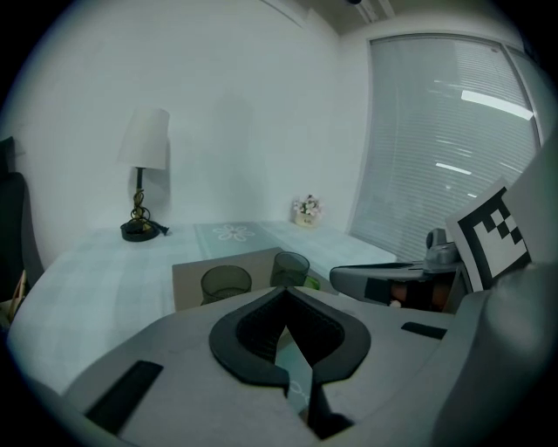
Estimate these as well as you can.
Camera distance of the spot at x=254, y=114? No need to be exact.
48 cm
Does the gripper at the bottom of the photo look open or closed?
It looks closed or nearly so, as the tips of its black fingers meet.
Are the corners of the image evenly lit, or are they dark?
The corners are dark, with the scene showing inside a rounded fisheye view.
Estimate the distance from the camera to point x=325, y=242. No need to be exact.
56 cm
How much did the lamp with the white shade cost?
I can't tell the lamp's price from this photo.
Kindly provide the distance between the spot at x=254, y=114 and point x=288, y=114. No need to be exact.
20 cm
